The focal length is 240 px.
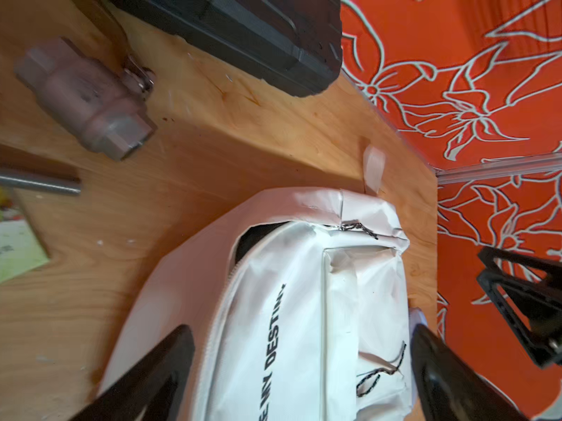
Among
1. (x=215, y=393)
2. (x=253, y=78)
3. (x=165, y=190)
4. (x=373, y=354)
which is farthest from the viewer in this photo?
(x=373, y=354)

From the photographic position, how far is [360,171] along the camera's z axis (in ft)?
1.34

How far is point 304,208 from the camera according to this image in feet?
0.74

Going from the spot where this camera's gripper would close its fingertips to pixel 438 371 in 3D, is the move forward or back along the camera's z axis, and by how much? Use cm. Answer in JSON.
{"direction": "back", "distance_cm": 2.1}

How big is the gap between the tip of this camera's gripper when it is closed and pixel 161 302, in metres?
0.11

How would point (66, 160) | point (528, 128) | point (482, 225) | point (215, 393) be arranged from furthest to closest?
point (482, 225) → point (528, 128) → point (66, 160) → point (215, 393)

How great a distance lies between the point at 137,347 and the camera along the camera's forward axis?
165 mm

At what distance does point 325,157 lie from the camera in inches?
13.78

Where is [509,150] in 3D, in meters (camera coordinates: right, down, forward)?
(0.595, -0.147, 0.564)

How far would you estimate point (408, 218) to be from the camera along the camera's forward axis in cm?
53.5

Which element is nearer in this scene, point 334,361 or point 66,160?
point 66,160

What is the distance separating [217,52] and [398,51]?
30.9 centimetres

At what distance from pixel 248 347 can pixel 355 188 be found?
0.30 meters

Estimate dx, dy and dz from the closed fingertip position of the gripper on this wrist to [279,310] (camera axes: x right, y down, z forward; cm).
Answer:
(-0.8, 3.4, 11.7)

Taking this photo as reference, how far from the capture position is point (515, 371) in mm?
540

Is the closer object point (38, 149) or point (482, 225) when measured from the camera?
point (38, 149)

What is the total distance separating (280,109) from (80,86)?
0.655ft

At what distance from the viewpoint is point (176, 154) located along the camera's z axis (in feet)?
0.71

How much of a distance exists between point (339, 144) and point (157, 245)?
29.0 centimetres

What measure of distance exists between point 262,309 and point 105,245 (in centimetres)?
12.3

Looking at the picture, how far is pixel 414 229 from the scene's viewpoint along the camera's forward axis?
55.0 cm

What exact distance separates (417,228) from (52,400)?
628 mm

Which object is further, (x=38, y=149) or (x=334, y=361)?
(x=334, y=361)

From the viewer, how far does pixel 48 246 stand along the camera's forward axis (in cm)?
16.7

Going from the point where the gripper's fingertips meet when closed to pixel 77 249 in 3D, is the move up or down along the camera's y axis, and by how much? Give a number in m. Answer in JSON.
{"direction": "up", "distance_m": 0.023}

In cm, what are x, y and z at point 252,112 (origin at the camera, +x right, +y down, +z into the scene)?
(-3.2, -10.6, 27.0)

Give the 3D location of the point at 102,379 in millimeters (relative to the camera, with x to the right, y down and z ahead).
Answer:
(-124, 110, 180)
